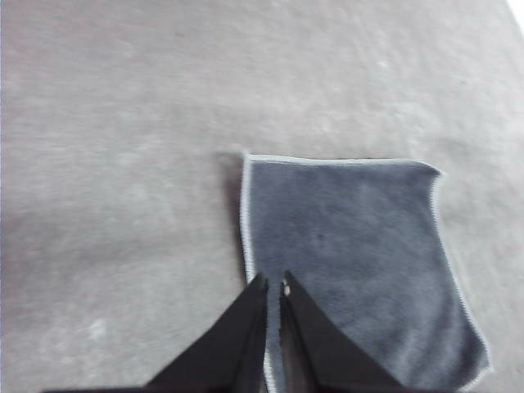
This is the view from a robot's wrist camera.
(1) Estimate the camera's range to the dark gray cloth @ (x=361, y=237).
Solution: 34.3 cm
